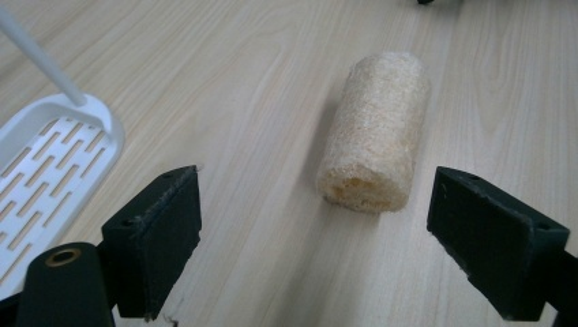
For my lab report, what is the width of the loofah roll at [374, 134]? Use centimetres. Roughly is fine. 4 cm wide.
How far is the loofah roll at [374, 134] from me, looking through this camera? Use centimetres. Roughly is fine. I'd estimate 14 cm.
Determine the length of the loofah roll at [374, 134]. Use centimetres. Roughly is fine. Best guess, 9 cm.
